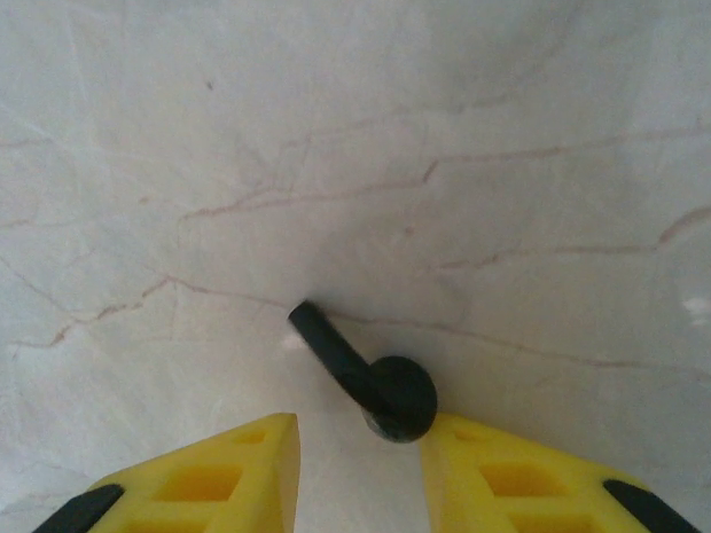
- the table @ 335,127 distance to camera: 3 inches
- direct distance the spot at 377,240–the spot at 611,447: 2 inches
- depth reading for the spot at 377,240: 3 inches
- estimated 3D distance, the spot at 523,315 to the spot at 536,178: 1 inch
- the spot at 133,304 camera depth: 4 inches
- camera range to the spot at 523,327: 3 inches
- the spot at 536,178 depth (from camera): 3 inches
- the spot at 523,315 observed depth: 3 inches
